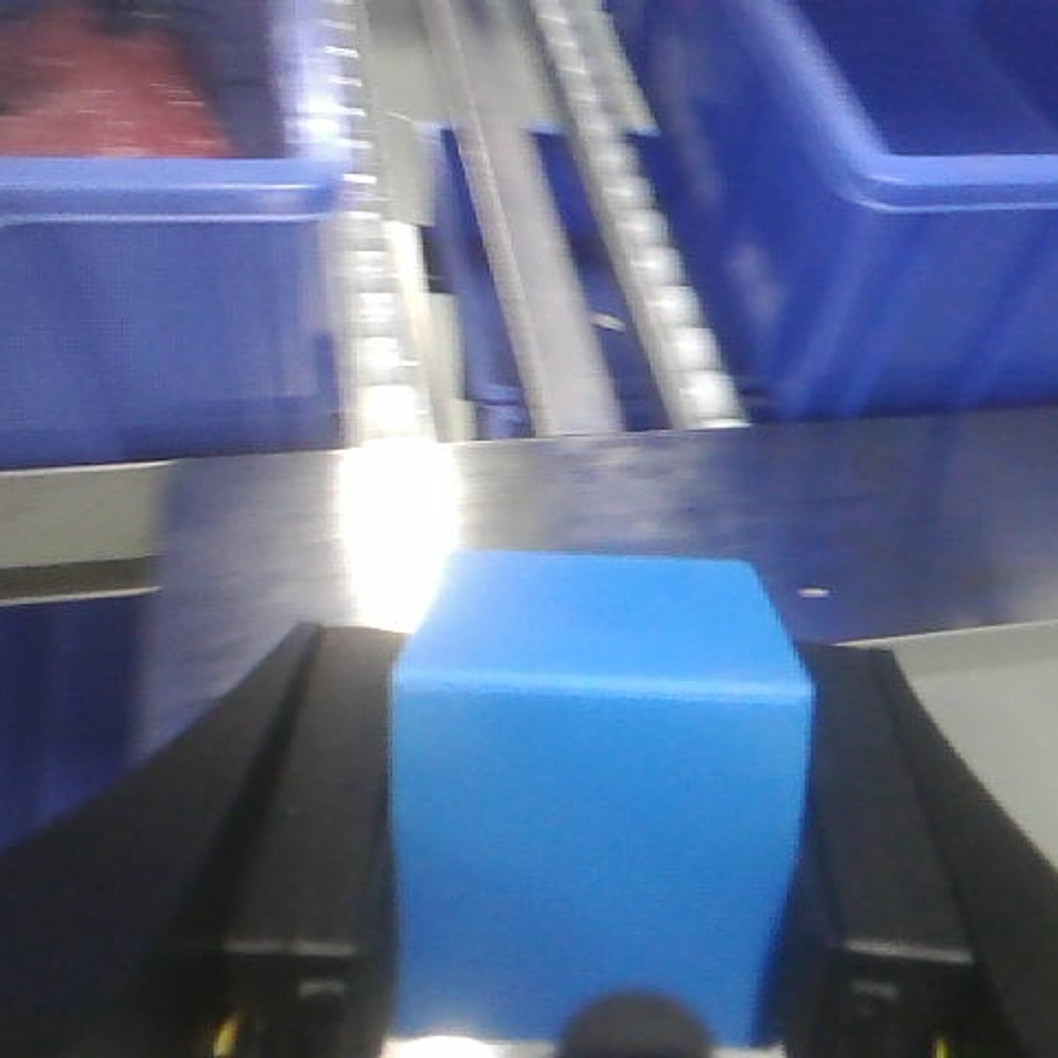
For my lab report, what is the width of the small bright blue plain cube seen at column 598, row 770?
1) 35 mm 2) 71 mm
1)

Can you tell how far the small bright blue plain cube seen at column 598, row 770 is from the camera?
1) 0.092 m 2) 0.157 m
1)

